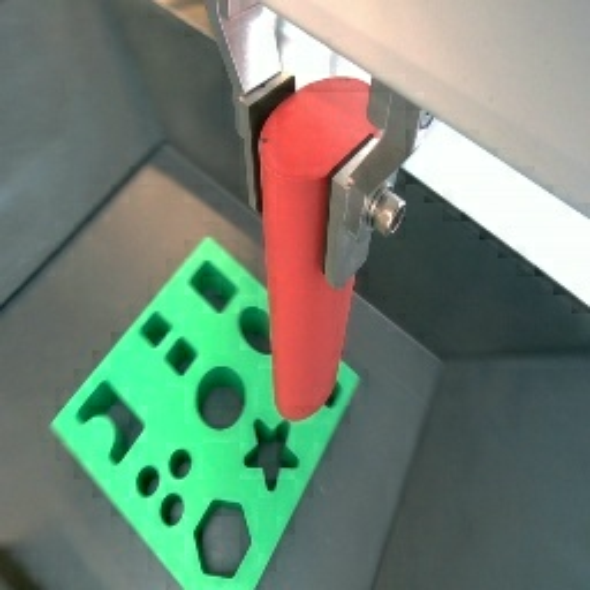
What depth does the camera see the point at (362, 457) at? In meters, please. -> 0.426 m
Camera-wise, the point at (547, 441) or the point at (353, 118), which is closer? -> the point at (353, 118)
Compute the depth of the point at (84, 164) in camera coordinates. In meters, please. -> 0.494 m
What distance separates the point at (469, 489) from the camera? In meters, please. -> 0.371 m
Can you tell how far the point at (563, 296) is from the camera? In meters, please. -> 0.369 m
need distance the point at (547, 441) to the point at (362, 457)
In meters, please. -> 0.187 m
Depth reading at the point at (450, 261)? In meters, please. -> 0.419 m
